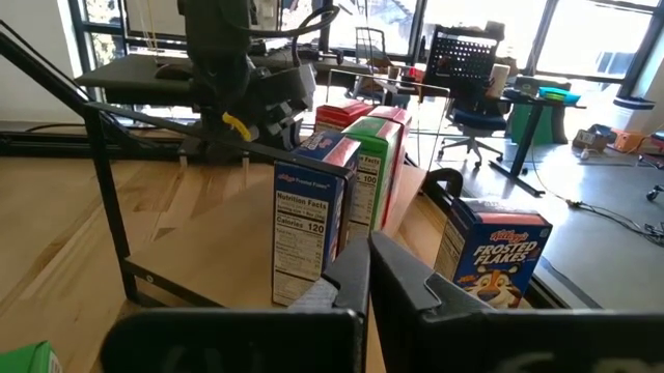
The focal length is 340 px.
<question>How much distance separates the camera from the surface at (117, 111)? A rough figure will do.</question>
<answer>23 cm</answer>
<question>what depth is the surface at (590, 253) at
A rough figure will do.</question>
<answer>210 cm</answer>
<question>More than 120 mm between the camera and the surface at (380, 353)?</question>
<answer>yes</answer>
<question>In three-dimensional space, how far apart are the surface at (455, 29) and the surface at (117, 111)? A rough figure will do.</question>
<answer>230 cm</answer>
